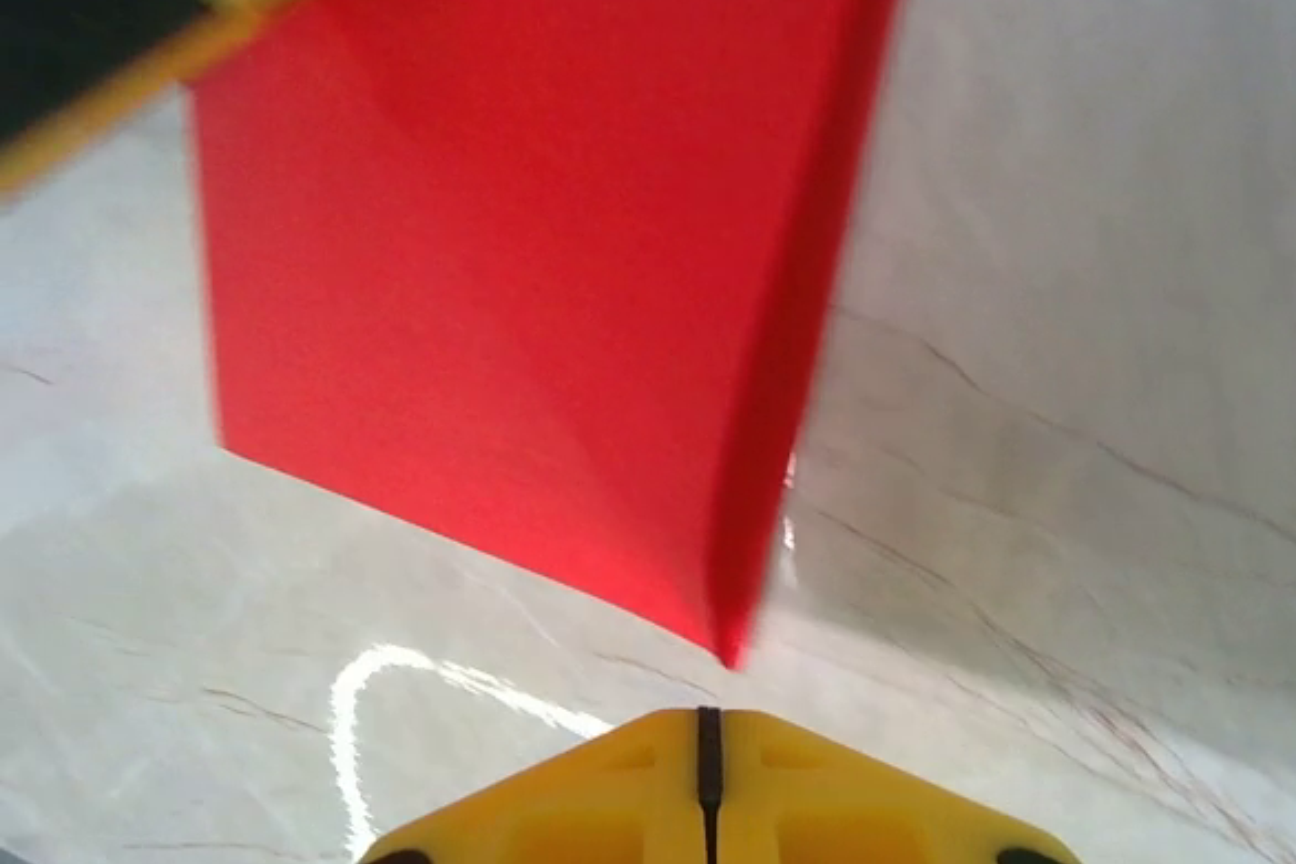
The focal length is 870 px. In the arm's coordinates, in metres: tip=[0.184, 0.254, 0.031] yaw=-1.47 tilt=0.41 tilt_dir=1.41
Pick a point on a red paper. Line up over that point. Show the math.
Red paper: pixel (527, 173)
Going straight down, the gripper lands at: (779, 641)
Offset right in the picture: about -0.031 m
Offset up in the picture: about 0.058 m
Picture right, in the arm's axes = (cos(yaw), sin(yaw)) = (cos(-1.47), sin(-1.47)) = (0.101, -0.995)
Picture up, in the arm's axes = (-sin(yaw), cos(yaw)) = (0.995, 0.101)
Move = offset right * picture right + offset up * picture up = -0.031 * (0.101, -0.995) + 0.058 * (0.995, 0.101) = (0.055, 0.037) m
Target = tip + move = (0.184, 0.254) + (0.055, 0.037) = (0.239, 0.291) m
Distance to move = sqrt(0.055^2 + 0.037^2) = 0.066 m
Lined up already (within 0.02 m)? 0.066 >= 0.02, so no
